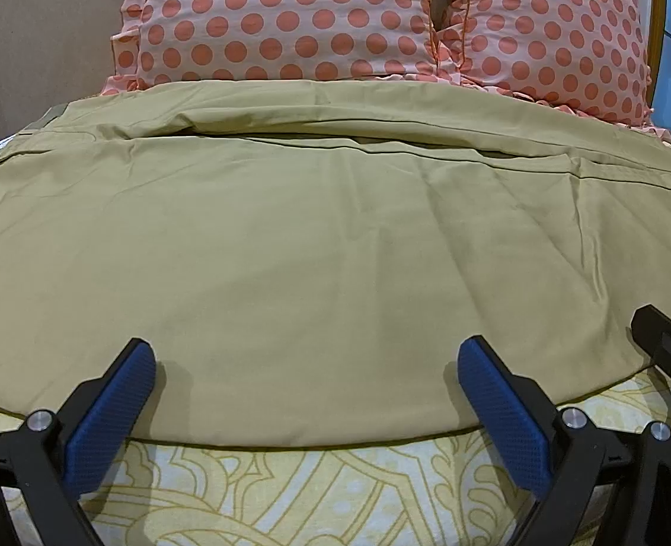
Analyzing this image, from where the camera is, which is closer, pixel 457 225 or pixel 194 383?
pixel 194 383

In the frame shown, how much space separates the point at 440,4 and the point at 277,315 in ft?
1.907

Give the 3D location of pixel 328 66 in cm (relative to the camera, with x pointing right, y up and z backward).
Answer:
(-0.5, 25.1, -39.5)

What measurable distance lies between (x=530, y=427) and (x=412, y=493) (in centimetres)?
3.6

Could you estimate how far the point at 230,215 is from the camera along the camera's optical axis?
6.91 inches

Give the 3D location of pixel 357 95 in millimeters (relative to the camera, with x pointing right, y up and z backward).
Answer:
(24, 173, -327)

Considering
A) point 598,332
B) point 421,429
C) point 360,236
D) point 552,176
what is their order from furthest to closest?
point 552,176 > point 360,236 > point 598,332 > point 421,429

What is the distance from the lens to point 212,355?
11.3cm

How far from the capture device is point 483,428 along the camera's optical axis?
9.8cm

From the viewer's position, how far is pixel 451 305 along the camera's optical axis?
0.439 ft

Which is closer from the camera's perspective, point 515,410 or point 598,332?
point 515,410

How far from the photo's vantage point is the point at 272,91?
1.063 feet

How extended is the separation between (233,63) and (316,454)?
43.9 cm

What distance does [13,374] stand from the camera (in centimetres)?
9.1

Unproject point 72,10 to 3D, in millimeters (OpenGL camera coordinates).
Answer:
(-450, 448, -377)

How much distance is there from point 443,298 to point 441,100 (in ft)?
0.913

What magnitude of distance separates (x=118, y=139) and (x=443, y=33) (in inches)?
18.84

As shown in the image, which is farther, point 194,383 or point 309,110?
point 309,110

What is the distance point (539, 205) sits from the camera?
196 mm

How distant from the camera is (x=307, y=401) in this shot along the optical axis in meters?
0.104

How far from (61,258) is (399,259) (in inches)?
6.40

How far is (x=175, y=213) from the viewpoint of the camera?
176mm

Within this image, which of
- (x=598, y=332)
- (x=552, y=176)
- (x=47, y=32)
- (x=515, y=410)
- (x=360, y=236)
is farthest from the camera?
(x=47, y=32)
